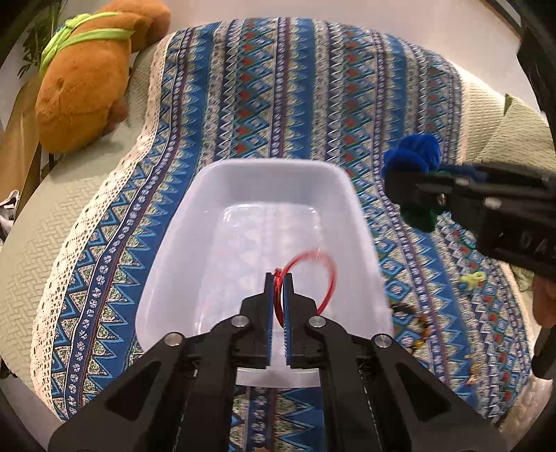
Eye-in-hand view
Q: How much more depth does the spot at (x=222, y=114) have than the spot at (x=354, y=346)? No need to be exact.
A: 12 in
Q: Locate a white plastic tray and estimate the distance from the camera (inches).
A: (x=167, y=278), 7 in
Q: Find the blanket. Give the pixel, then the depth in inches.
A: (x=313, y=104), 14 in
